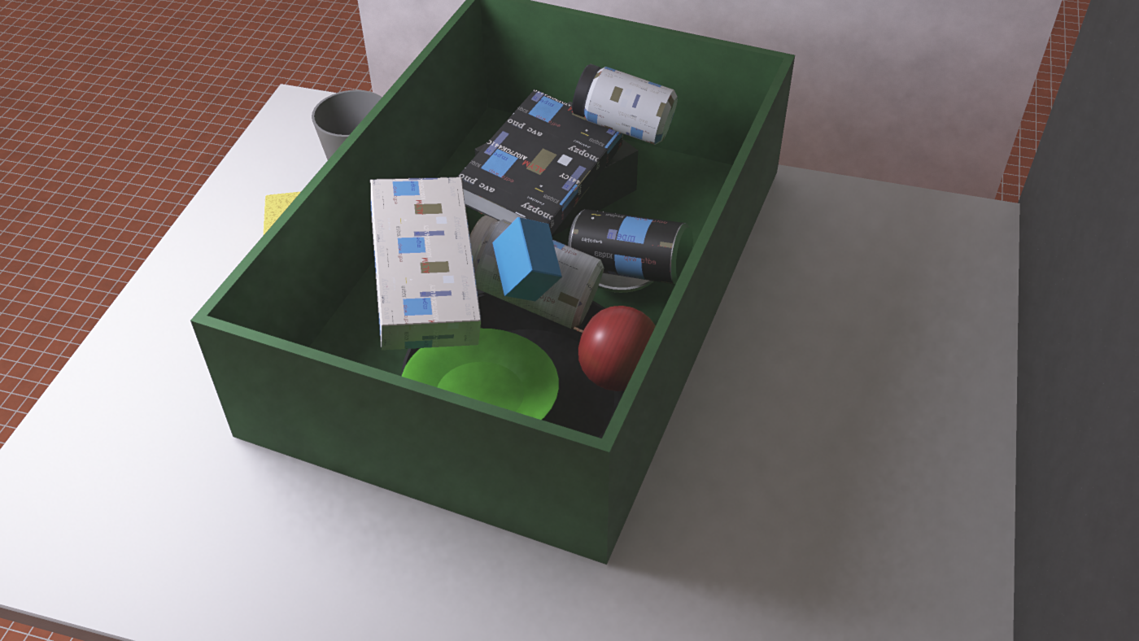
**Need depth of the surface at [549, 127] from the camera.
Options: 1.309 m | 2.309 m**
1.309 m

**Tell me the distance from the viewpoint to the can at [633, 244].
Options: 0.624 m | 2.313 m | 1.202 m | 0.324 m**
1.202 m

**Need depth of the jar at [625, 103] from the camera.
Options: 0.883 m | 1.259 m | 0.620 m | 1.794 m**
1.259 m

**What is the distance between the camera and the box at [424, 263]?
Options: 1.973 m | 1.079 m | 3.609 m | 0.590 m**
1.079 m

